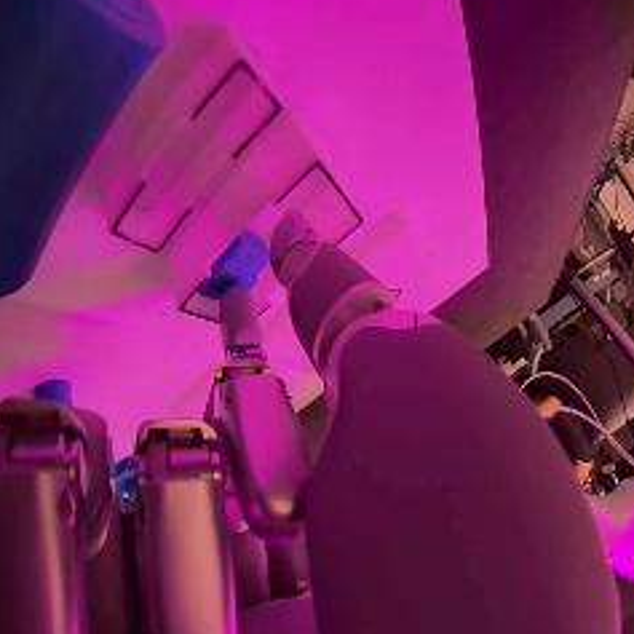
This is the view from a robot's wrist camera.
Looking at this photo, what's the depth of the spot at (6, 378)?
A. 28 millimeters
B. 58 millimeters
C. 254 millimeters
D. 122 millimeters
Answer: D. 122 millimeters
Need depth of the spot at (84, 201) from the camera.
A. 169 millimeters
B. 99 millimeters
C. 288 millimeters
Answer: B. 99 millimeters
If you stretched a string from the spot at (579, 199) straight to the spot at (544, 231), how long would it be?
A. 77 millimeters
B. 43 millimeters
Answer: B. 43 millimeters
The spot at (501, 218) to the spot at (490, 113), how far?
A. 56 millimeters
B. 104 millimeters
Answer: B. 104 millimeters
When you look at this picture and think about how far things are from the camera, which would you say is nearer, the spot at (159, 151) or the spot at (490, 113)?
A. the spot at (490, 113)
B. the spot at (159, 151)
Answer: B. the spot at (159, 151)
